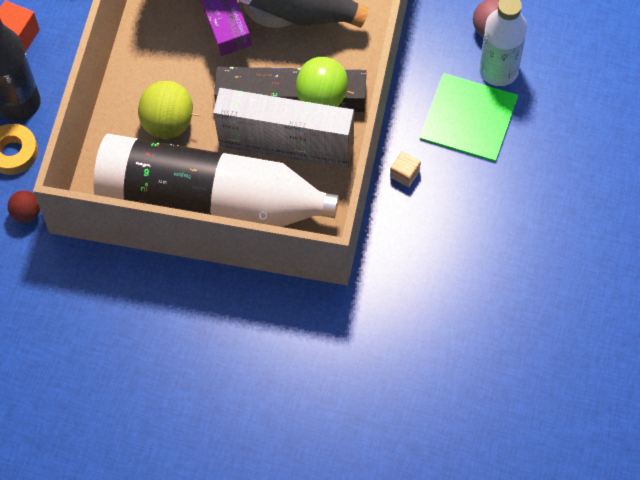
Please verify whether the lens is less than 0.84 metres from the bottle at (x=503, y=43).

no

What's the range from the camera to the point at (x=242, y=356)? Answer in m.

It's 1.94 metres away.

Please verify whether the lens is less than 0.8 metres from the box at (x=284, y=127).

no

